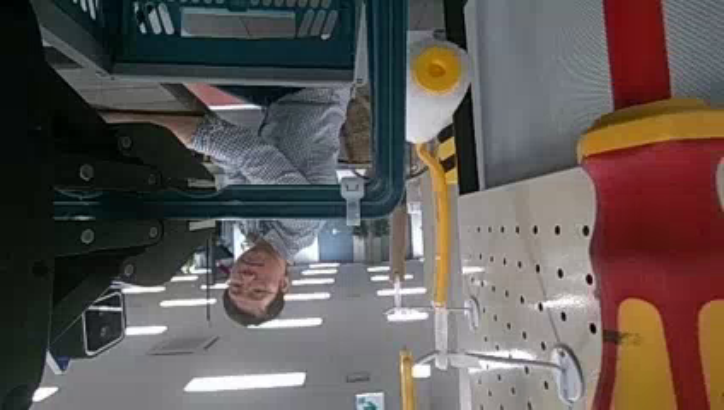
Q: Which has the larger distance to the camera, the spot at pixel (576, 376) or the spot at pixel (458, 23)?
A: the spot at pixel (458, 23)
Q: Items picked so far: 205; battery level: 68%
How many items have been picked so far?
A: So far, 205 items have been picked.
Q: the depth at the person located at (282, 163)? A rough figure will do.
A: 100 cm
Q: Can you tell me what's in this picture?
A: It's an upside-down view of a room with a person in a checked shirt, a dark teal plastic basket or frame, a white pegboard with hooks, and a red and yellow object hanging beside it.
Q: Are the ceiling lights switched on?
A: Yes, they're lit.
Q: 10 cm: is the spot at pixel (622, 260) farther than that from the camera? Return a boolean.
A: false
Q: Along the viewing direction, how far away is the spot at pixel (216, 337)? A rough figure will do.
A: 380 cm
